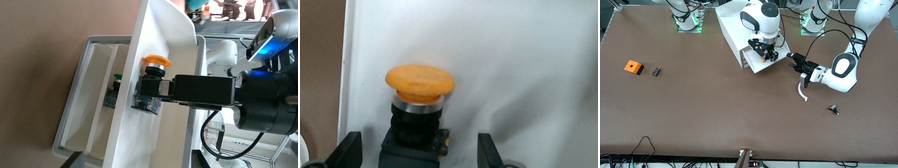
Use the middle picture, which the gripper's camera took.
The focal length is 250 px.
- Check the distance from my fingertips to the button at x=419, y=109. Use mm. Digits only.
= 35
